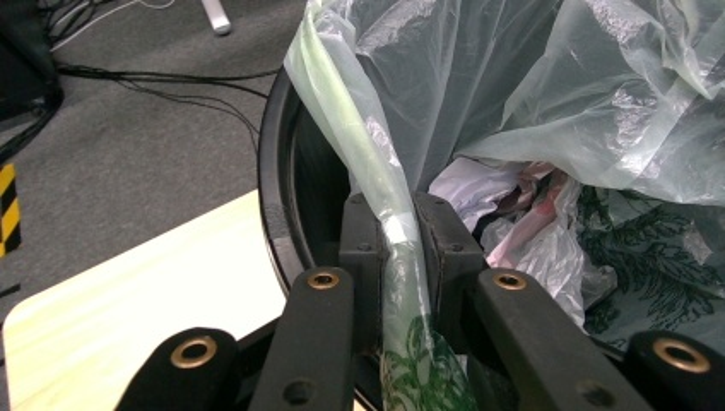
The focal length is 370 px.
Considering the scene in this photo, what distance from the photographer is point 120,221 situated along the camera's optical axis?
1124 millimetres

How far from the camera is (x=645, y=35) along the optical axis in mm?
175

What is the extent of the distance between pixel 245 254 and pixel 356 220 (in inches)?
13.55

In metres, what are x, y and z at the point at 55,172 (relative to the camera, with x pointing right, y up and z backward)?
(-0.996, 0.107, -1.201)

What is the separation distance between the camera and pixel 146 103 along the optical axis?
4.330 ft

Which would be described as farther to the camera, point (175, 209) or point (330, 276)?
point (175, 209)

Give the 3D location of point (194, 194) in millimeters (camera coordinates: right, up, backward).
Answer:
(-521, 33, -1160)

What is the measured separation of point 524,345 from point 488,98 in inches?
8.83

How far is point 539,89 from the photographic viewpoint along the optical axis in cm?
22.1

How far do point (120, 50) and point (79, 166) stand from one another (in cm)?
53.5

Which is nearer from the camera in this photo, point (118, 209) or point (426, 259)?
point (426, 259)

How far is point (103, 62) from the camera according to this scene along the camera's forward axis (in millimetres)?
1412

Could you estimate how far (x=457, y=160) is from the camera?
0.28 metres

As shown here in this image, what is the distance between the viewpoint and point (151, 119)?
1.29m

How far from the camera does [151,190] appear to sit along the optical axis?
3.827ft

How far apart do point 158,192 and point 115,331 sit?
897mm

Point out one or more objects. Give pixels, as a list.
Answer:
- bunched film (389,213)

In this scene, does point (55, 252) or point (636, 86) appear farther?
point (55, 252)
